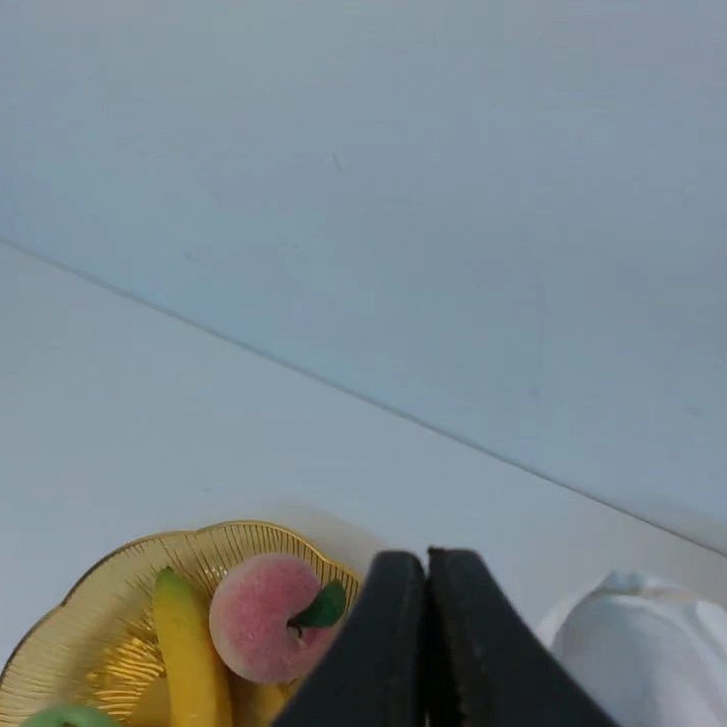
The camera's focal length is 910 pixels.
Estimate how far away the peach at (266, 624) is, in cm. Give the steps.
Physical size ≈ 7.4 cm
Edge pixels: (235, 672), (308, 562)
Apparent size = √((308 − 235)² + (672 − 562)²) = 132 px
Depth = focal length × physical size / apparent size = 910 × 7.4 / 132 = 51.0 cm
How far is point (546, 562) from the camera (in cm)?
58.4
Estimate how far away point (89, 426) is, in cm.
64.0
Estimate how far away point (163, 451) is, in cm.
62.8
